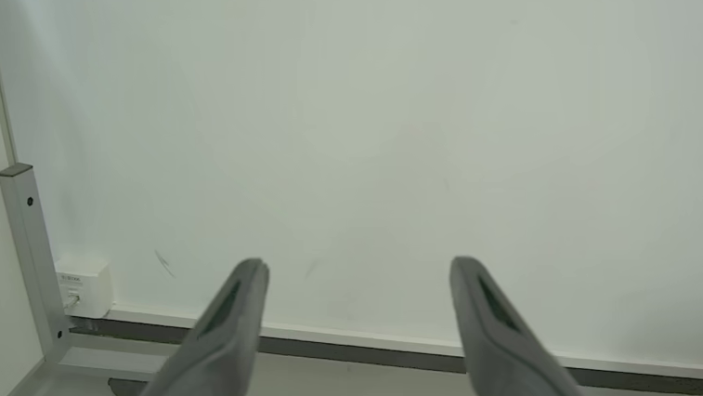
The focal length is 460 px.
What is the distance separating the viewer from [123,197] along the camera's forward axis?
75.0cm

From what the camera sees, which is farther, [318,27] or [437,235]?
[437,235]

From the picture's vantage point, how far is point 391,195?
0.731m

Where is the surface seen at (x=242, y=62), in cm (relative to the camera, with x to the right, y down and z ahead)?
(-15.6, -19.4, 66.9)

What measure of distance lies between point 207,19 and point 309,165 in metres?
0.250

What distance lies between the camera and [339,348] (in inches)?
32.93

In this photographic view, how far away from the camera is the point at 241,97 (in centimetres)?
68.6

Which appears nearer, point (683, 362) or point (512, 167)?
point (512, 167)

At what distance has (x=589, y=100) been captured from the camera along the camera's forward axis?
667mm

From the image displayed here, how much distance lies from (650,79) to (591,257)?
289mm

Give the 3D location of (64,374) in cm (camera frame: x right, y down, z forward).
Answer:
(-49.9, 30.6, 74.7)

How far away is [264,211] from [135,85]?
0.884 ft

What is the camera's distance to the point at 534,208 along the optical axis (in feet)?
2.393

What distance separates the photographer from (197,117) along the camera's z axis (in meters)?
0.698

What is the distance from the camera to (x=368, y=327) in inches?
32.50

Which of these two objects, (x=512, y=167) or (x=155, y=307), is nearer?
(x=512, y=167)

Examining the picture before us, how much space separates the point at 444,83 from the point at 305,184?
10.20 inches

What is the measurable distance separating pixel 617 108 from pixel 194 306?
0.771 metres

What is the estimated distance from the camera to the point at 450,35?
0.645m

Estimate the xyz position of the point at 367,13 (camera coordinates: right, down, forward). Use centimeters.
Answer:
(2.2, -25.1, 64.0)

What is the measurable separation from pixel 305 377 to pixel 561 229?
514 millimetres
